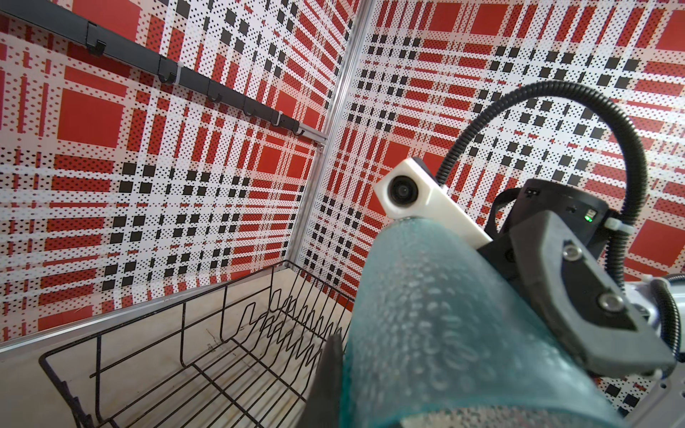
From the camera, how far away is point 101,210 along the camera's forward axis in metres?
0.432

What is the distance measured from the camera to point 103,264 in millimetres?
470

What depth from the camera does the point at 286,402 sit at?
0.423 metres

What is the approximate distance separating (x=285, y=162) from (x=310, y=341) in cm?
47.7

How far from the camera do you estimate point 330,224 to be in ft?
2.808

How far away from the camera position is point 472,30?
63.5 centimetres

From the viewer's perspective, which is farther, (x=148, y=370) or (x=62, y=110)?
(x=148, y=370)

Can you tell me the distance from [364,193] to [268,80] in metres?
0.404

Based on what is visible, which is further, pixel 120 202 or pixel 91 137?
pixel 120 202

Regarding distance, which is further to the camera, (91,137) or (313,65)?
(313,65)

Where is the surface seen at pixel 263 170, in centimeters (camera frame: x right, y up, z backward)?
(-24.1, 11.0, -68.8)

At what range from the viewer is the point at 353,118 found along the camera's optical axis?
80.5 centimetres

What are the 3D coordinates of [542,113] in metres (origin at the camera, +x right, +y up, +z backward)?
(0.462, 0.217, -0.571)

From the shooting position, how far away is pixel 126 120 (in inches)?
16.06

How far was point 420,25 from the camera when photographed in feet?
2.289

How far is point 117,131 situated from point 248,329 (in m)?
0.436

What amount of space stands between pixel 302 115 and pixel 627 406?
101.7cm

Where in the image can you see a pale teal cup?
(444, 325)
